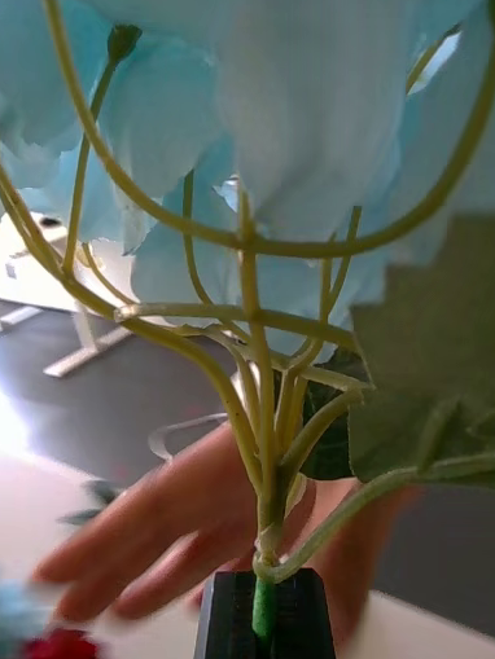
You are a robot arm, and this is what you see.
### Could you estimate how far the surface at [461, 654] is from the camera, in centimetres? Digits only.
41.5

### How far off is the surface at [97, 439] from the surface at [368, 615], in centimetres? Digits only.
184.9

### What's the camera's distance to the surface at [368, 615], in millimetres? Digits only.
460

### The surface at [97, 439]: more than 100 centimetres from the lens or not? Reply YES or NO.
YES.

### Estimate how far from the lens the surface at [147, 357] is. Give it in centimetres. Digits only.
277.4

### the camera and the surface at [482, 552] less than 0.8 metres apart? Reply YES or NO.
NO.

